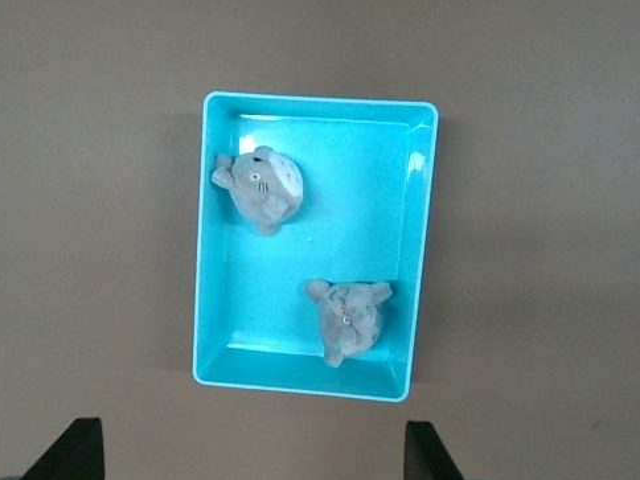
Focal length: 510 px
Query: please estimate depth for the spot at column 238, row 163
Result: 22.5 inches
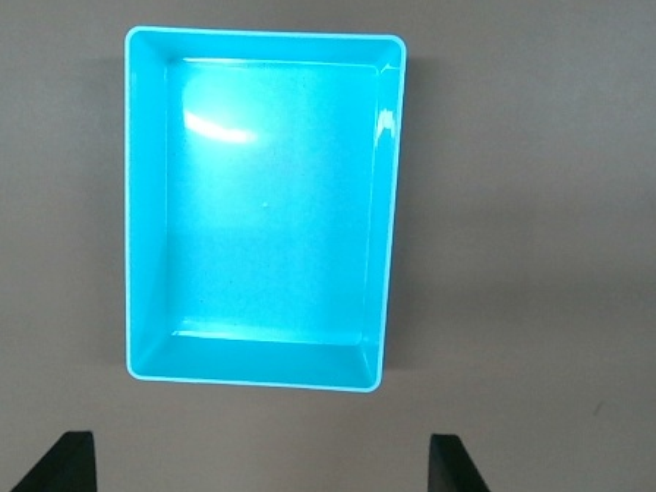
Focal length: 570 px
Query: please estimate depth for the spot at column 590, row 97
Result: 23.6 inches
